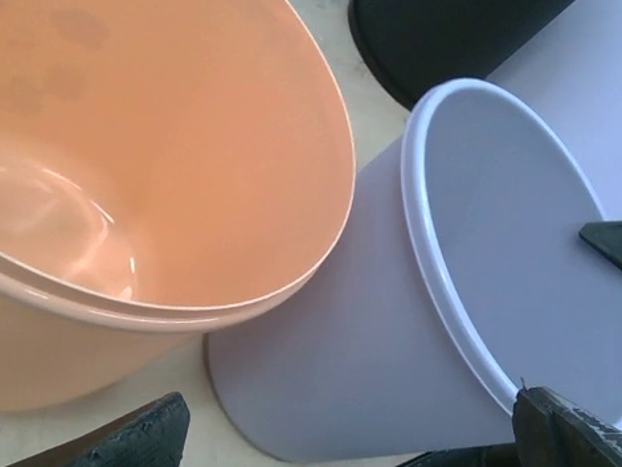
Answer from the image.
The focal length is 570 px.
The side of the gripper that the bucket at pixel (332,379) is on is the left.
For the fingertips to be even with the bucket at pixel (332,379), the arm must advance 13 cm.
